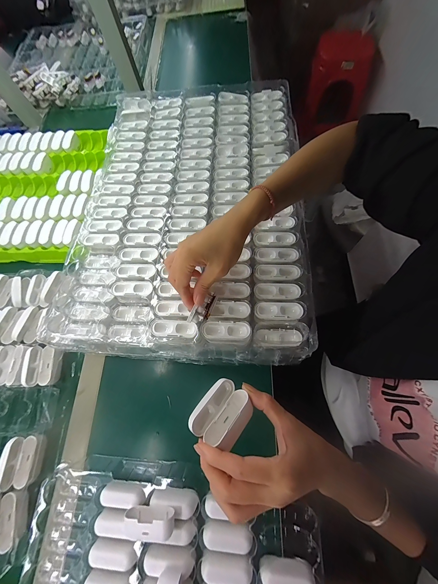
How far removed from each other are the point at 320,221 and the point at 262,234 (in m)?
0.93

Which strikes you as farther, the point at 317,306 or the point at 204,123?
the point at 317,306

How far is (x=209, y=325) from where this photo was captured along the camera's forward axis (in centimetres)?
31.8

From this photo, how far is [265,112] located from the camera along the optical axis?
48.6 centimetres

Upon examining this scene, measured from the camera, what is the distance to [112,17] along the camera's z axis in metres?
0.47

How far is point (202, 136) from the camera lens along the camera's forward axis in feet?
1.56

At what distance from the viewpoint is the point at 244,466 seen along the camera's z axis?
0.20 m

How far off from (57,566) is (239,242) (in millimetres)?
503

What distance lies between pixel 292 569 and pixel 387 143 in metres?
0.53

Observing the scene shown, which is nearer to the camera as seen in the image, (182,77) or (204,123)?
(204,123)

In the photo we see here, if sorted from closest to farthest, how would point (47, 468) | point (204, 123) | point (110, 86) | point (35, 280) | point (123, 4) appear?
point (47, 468), point (35, 280), point (204, 123), point (110, 86), point (123, 4)

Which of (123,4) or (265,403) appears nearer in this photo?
(265,403)

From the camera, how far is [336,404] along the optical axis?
41.0 cm

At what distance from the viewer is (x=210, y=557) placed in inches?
10.97

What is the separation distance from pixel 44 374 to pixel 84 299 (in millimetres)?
156

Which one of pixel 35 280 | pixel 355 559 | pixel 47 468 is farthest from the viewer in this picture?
pixel 355 559

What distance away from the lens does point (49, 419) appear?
0.38m

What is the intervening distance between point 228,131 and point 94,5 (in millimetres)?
370

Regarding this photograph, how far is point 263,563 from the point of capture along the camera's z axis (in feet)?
0.92

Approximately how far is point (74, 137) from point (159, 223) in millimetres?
456

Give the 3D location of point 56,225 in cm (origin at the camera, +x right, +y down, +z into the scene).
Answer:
(-36.2, -14.8, 49.5)

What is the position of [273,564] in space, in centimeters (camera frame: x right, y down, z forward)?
(6.8, 33.9, 27.7)

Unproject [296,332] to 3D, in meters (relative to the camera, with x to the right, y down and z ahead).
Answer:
(0.112, 0.059, 0.322)
